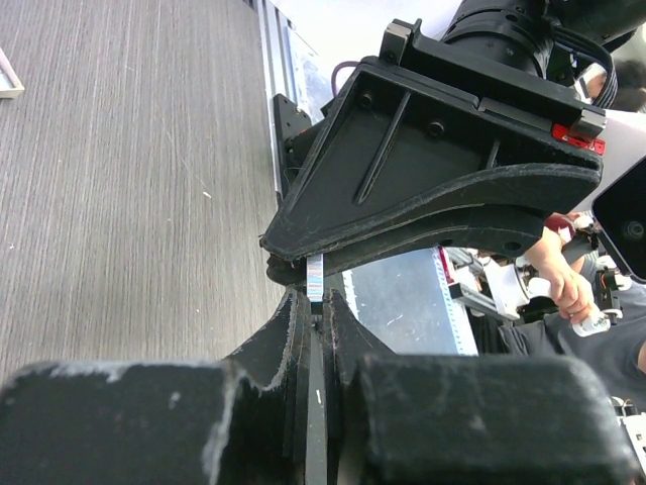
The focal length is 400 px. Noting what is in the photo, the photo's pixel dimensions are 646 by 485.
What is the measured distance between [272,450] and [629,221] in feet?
0.592

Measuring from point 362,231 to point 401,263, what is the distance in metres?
0.535

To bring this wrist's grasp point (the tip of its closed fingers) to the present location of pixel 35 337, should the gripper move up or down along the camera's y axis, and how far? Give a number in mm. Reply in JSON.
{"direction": "down", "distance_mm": 33}

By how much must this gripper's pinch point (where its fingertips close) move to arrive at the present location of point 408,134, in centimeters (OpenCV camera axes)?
(3.7, -6.2, 0.7)

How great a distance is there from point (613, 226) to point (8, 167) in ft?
1.070

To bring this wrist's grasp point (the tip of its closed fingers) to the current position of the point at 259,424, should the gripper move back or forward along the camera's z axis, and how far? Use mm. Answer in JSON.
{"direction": "back", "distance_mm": 101}

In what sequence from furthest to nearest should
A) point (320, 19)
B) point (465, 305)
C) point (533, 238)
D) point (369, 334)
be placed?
point (465, 305)
point (320, 19)
point (533, 238)
point (369, 334)

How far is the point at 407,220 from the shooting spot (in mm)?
148

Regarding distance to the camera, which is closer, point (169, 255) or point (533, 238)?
point (533, 238)

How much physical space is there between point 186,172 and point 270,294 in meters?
0.136

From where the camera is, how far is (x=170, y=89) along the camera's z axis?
0.373 meters

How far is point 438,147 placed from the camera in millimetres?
155

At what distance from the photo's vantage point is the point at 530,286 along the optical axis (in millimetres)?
1014

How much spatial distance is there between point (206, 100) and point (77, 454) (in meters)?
0.429

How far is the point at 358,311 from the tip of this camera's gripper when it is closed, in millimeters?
357

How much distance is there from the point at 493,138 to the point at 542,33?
8.5cm

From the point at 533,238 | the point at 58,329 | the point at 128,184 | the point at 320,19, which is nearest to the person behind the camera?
the point at 533,238

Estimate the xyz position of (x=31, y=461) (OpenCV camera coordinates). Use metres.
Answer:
(-0.022, 0.016, 0.029)

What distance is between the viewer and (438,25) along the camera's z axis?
70.2 cm

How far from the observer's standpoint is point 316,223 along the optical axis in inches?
5.54

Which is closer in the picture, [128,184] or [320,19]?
[128,184]

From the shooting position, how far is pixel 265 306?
372 mm

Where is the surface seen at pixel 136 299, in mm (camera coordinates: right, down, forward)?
(-129, 38, 271)

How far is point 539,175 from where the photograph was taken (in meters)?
0.140

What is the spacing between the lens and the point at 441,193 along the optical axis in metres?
0.142

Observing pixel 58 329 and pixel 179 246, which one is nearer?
pixel 58 329

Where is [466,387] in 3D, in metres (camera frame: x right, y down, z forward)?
(0.012, 0.012, 0.033)
